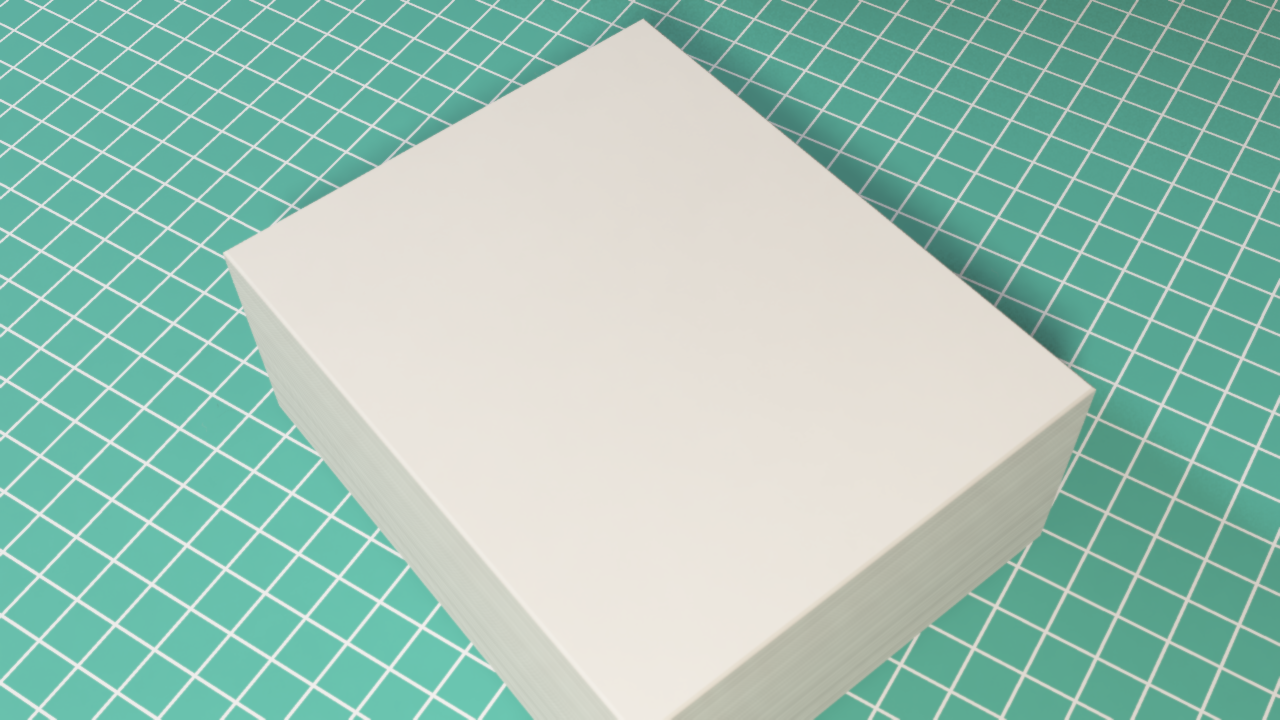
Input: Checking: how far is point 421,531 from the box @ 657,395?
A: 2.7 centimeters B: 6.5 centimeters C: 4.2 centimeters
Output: B
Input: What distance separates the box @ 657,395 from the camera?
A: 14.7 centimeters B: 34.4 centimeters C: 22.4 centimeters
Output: B
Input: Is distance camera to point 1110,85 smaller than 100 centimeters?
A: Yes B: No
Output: A
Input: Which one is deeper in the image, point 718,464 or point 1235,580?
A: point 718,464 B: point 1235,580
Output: B
